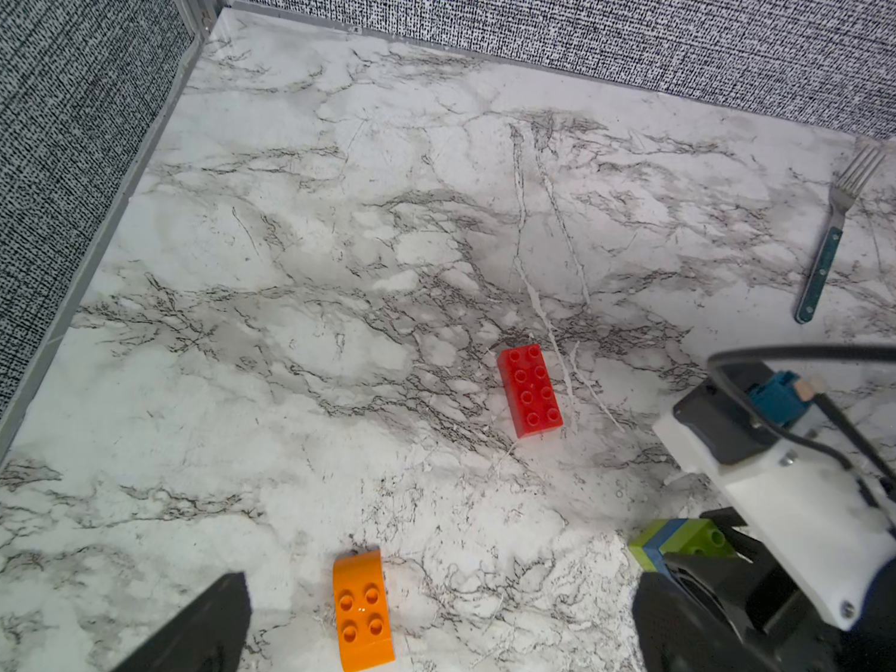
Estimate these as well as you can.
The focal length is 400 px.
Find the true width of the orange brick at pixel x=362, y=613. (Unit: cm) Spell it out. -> Three centimetres.
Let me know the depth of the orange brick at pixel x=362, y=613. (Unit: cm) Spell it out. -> Twenty-five centimetres.
